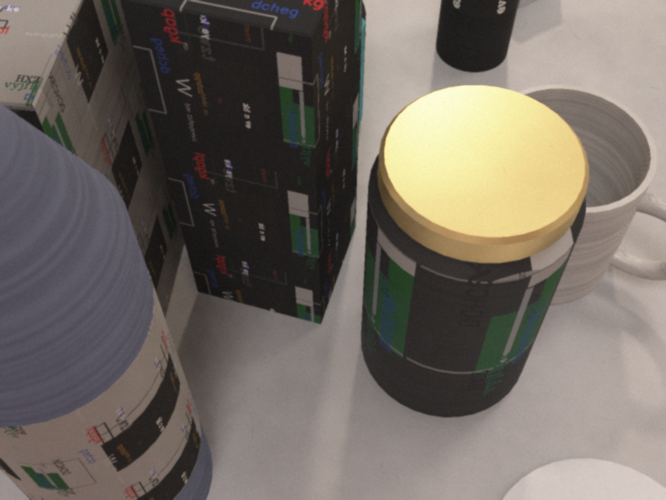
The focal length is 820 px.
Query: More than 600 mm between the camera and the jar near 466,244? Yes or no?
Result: No
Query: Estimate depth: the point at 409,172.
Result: 296 mm
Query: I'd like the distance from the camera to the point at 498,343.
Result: 336 mm
